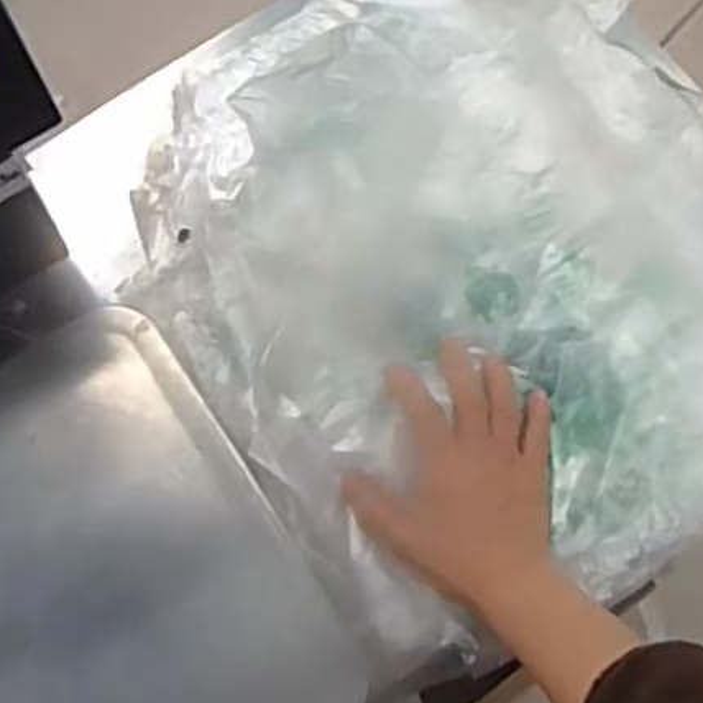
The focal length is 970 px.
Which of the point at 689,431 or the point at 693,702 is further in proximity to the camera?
the point at 689,431

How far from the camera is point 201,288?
0.664 meters

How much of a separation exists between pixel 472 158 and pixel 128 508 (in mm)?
343

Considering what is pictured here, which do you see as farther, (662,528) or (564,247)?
(564,247)

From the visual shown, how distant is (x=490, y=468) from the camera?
0.609 metres

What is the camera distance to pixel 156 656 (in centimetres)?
55.4

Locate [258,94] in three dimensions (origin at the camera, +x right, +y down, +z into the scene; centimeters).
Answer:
(-6.1, -16.5, 63.3)

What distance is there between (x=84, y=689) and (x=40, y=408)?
0.171 m

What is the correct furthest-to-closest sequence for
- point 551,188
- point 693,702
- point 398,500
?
point 551,188, point 398,500, point 693,702

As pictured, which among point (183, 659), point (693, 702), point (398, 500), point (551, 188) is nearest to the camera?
point (693, 702)

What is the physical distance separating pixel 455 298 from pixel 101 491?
0.890 feet

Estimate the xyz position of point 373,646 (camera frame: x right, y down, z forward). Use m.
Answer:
(0.013, 0.185, 0.596)

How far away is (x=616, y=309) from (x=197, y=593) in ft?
1.085

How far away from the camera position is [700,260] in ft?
2.015

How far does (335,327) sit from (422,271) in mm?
71

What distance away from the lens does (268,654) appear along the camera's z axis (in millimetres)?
543

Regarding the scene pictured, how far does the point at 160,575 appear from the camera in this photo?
1.854 feet

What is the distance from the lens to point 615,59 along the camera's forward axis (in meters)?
0.618

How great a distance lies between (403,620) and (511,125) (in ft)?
1.168

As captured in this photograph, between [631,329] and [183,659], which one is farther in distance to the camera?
[631,329]

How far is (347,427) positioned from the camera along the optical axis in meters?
0.633

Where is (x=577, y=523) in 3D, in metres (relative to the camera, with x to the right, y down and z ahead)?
(0.142, 0.110, 0.620)

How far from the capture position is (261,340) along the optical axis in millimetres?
646
